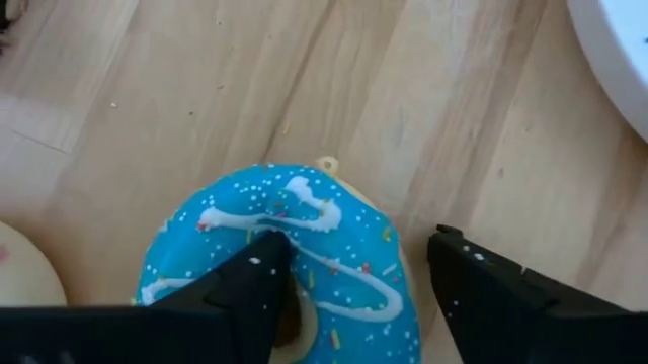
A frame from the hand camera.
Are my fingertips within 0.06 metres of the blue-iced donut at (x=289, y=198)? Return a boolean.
true
